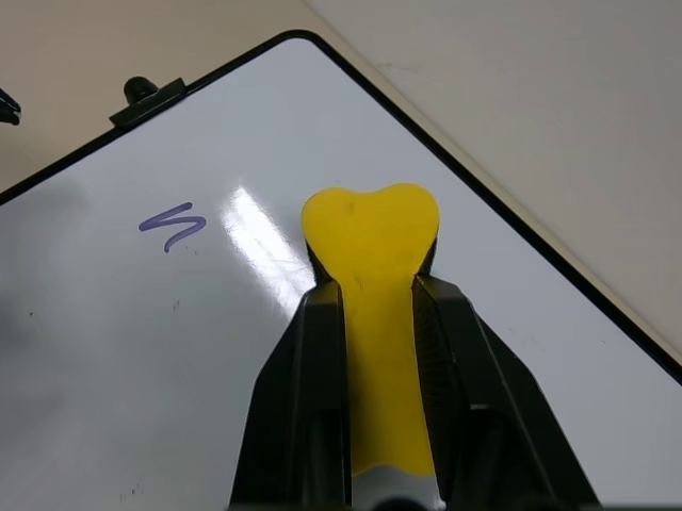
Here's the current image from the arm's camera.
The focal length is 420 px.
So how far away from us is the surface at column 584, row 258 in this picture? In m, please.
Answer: Roughly 0.147 m from the viewpoint.
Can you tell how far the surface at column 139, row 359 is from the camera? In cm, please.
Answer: The camera is 13.5 cm from the surface at column 139, row 359.
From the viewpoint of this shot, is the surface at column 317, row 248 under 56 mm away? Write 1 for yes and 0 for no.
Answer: 0
